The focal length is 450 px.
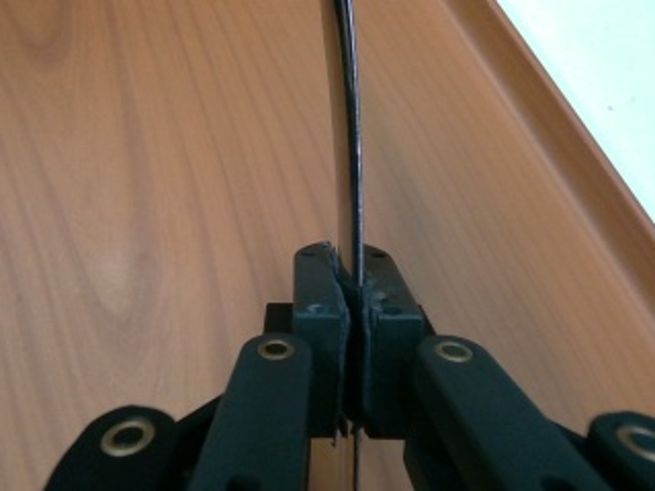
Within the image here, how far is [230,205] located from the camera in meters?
0.129

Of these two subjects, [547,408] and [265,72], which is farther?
[265,72]

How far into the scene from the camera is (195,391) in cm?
11.1

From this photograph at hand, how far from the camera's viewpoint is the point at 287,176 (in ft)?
0.440

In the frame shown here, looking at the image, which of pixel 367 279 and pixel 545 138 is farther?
pixel 545 138

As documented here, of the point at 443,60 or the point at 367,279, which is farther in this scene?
the point at 443,60

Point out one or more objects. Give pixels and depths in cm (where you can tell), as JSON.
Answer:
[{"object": "tray", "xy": [66, 205], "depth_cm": 12.4}, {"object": "thin black handle", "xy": [351, 123]}]

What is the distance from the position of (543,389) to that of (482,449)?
81mm

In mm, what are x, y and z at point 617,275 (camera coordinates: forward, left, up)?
(134, -83, -9)

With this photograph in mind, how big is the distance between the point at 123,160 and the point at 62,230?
0.089 feet

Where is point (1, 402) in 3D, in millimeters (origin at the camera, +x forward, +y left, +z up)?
(105, 83, -40)

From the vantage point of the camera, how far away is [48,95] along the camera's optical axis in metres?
0.135

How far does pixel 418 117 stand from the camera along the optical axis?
5.74 inches

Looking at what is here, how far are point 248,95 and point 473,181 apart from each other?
7.6cm

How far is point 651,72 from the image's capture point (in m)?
0.165

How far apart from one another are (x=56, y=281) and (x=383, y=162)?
10.1cm

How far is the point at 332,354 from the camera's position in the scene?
0.074 metres

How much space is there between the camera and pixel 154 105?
0.138m
